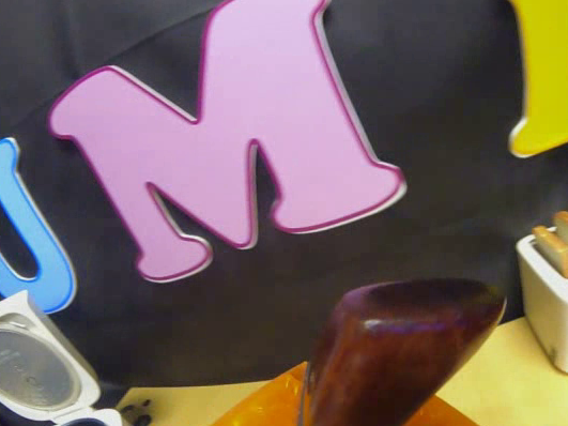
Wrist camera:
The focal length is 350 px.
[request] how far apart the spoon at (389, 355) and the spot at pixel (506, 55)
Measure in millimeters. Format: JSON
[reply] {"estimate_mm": 404}
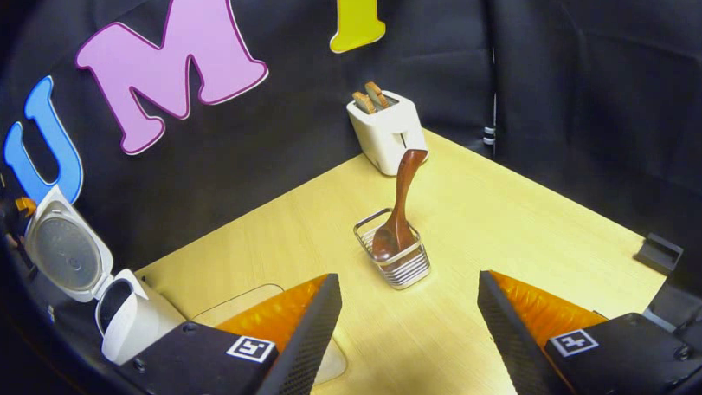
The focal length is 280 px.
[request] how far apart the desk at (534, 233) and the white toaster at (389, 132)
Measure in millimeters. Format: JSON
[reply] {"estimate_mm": 369}
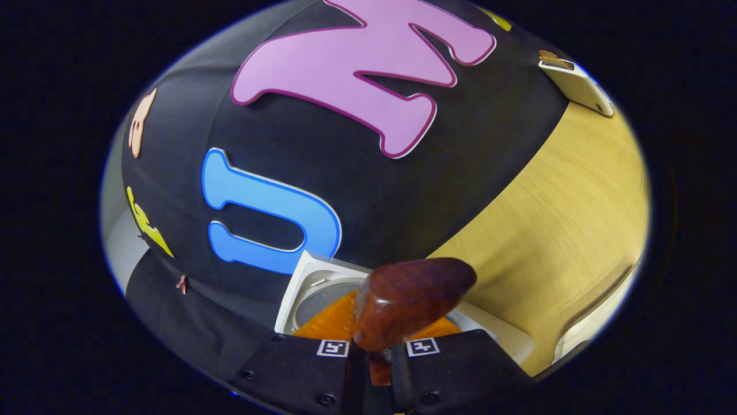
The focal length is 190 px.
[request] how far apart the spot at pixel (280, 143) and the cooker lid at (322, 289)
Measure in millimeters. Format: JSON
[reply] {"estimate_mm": 241}
